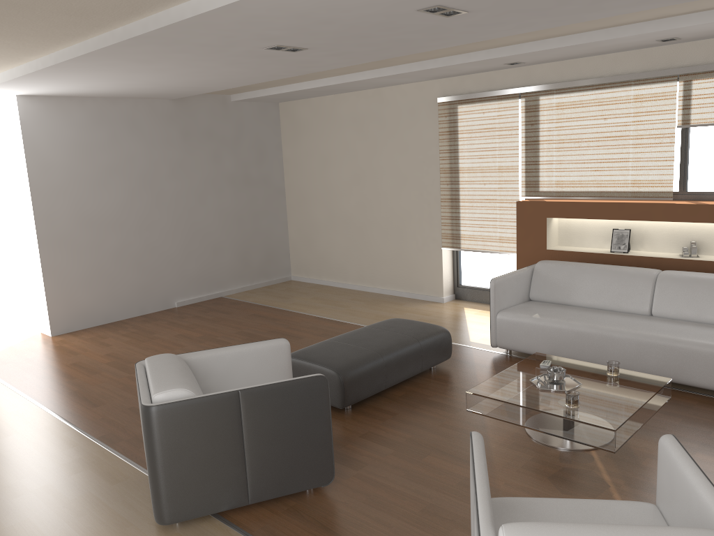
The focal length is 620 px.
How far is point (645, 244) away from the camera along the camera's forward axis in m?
5.70

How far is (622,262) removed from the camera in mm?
5618

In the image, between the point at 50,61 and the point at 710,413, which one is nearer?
the point at 710,413

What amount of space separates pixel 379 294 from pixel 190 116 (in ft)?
10.5

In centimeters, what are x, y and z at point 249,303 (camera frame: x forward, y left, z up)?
(766, 134, -45)

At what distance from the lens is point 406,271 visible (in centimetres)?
752

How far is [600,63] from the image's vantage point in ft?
18.2

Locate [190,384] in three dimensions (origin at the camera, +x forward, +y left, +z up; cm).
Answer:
(306, 82, -57)

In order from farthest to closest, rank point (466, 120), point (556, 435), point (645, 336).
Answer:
point (466, 120) → point (645, 336) → point (556, 435)

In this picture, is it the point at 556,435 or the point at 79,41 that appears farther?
the point at 79,41

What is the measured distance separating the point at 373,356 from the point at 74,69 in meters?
3.19

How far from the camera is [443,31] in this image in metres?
4.03

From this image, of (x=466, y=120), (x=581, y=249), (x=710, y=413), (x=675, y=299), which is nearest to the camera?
(x=710, y=413)

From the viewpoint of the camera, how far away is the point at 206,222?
26.0 feet

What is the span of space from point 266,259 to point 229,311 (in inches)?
59.7

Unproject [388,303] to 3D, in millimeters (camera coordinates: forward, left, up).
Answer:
(7327, -368, -417)

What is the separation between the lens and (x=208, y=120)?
307 inches

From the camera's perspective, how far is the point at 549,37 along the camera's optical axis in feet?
16.3

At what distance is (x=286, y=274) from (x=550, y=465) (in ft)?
19.7

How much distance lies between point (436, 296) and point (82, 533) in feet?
16.1

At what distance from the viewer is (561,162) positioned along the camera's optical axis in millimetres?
5938

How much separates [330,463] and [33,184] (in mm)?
4852

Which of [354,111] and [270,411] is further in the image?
[354,111]
